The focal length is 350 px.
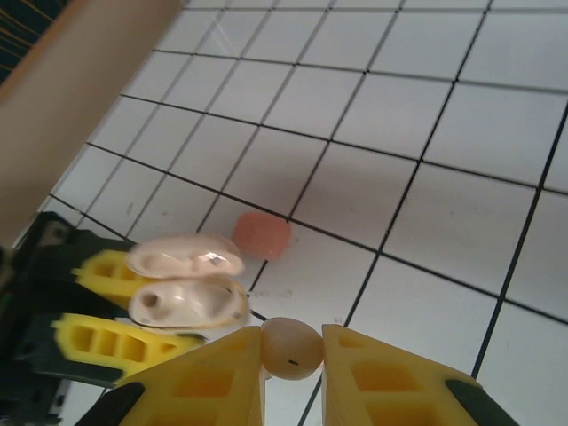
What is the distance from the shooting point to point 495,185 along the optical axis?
0.302m

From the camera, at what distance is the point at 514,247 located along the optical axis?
277 millimetres

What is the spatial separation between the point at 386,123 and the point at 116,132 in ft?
1.367

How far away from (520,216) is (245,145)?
0.975ft

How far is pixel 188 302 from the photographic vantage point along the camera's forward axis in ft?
0.511

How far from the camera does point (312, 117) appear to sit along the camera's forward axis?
412 millimetres

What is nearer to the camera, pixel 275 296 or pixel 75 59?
pixel 275 296

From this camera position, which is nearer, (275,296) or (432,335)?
(432,335)

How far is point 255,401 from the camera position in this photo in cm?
6.7

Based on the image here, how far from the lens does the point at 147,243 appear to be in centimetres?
15.8

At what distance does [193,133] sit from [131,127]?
0.130 m

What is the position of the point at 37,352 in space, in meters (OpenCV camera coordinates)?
(-0.108, 0.060, 0.152)

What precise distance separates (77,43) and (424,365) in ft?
2.340

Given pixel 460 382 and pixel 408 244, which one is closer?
pixel 460 382

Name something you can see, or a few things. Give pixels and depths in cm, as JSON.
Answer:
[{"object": "beige bud", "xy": [290, 344], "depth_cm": 8.4}]

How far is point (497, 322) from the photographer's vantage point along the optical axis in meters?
0.261

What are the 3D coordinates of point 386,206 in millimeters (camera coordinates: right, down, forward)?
(97, -10, 332)

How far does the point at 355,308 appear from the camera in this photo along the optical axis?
0.304 m
